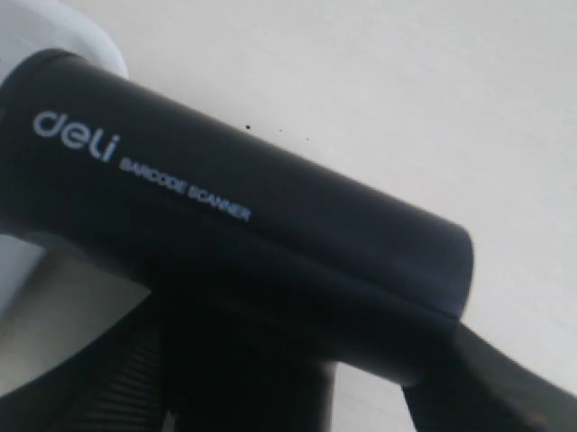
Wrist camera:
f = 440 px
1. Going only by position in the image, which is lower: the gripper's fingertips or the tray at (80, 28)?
The gripper's fingertips are lower in the image.
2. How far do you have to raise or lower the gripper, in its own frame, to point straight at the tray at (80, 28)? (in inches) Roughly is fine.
Go 3 inches up.
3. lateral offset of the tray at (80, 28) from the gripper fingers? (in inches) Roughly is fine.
My estimate is 3 inches left.
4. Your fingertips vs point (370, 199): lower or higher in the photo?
The fingertips are lower in the photo.
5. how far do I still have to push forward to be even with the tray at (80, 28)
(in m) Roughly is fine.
0.05 metres or so.
